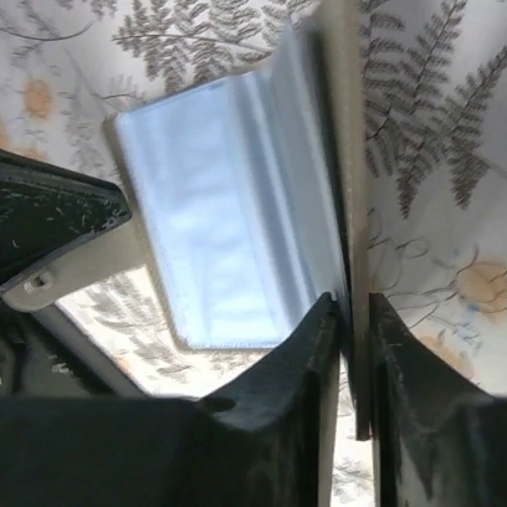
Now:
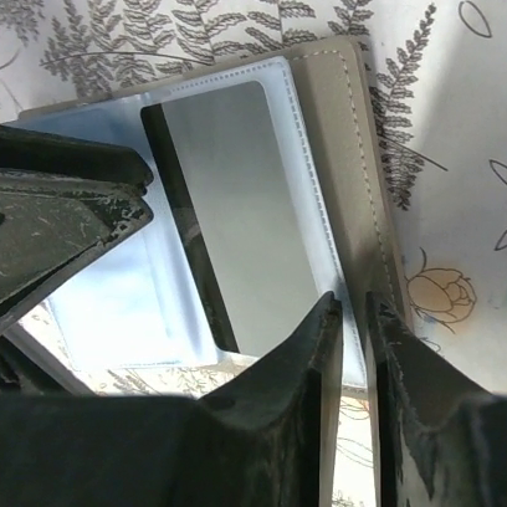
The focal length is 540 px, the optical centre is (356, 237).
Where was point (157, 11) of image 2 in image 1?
[246, 6]
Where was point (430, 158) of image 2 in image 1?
[493, 166]
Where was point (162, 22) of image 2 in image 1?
[249, 16]
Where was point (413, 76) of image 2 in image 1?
[488, 93]
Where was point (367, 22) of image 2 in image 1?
[452, 42]
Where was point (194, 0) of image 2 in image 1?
[286, 0]
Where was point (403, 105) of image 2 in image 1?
[475, 117]
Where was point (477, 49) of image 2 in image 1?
out of view
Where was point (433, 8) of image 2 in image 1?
out of view
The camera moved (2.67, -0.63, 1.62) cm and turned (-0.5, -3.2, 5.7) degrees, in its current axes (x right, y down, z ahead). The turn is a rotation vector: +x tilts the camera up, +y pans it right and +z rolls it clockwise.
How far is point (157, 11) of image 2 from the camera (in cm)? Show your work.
Match in image 1: (246, 6)
Lens distortion: small
Corrected for the turn = (246, 6) rotated by (0.5, 3.2, -5.7) degrees = (254, 13)
Disparity in x = 254 - 157 = 97 px
Pixels from centre = 254 - 356 = -102 px
Depth = (focal length × move right - pixels from centre × move ahead) / disparity = (540 × 2.67 - (-102) × 1.62) / 97 = (1441.8 - (-165.24)) / 97 = 1607.04 / 97 = 16.6 cm
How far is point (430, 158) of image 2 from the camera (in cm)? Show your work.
Match in image 1: (493, 166)
Lens distortion: small
Corrected for the turn = (493, 166) rotated by (0.5, 3.2, -5.7) degrees = (518, 145)
Disparity in x = 518 - 430 = 88 px
Pixels from centre = 518 - 356 = 162 px
Depth = (focal length × move right - pixels from centre × move ahead) / disparity = (540 × 2.67 - 162 × 1.62) / 88 = (1441.8 - 262.44) / 88 = 1179.36 / 88 = 13.4 cm
